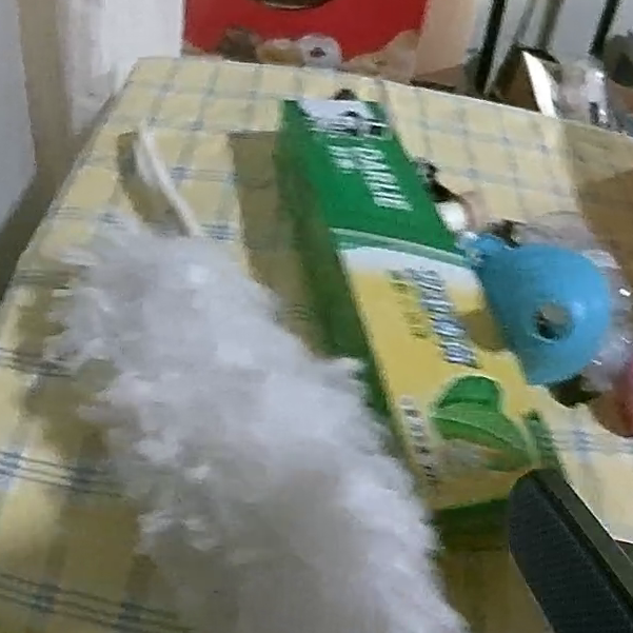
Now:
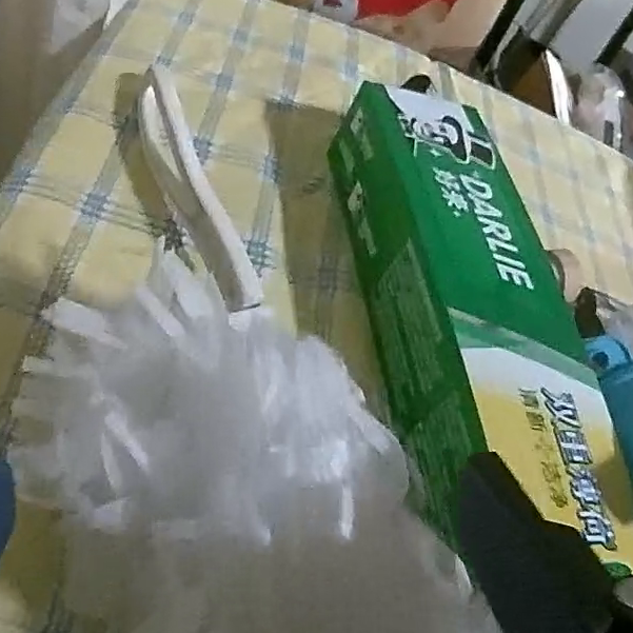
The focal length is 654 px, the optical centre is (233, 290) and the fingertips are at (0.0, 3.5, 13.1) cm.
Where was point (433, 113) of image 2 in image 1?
[337, 111]
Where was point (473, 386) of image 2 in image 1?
[348, 271]
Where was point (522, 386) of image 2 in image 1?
[389, 267]
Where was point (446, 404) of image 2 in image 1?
[338, 294]
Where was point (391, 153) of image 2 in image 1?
[298, 143]
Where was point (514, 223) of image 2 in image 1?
[400, 171]
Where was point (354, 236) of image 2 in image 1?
[290, 209]
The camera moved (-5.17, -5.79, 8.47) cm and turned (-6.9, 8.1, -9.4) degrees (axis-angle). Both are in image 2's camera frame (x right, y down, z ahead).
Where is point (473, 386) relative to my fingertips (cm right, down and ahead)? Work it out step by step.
In image 1: (348, 271)
Lens distortion: large, but it mostly cancels out here
Corrected for the turn = (348, 271) rotated by (6.9, -8.1, 9.4) degrees = (263, 204)
Shift in x = 263 - 473 = -210 px
Pixels from centre = 263 - 233 = 30 px
Depth = (focal length * move right - pixels from centre * move ahead) / shift = (654 * (-5.17) - 30 * 8.47) / (-210) = (-3381.18 - 254.1) / (-210) = -3635.28 / (-210) = 17.3 cm
Right of the camera ≈ 6.7 cm
Down from the camera ≈ 2.7 cm
From the fingertips = (right, down, depth) - fingertips = (6.7, 2.7, 17.3) - (0.0, 3.5, 13.1) = (6.7, -0.8, 4.2) cm
If I closed now, would that point be between the fingertips? no
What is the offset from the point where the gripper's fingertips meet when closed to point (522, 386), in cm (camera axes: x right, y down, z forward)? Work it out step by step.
In image 1: (389, 267)
Lens distortion: too large to triangulate
Depth ≈ 16.8 cm
Right of the camera ≈ 8.1 cm
Down from the camera ≈ 2.6 cm
From the fingertips = (right, down, depth) - fingertips = (8.1, 2.6, 16.8) - (0.0, 3.5, 13.1) = (8.1, -0.9, 3.7) cm
If I closed now, would that point be between the fingertips? no
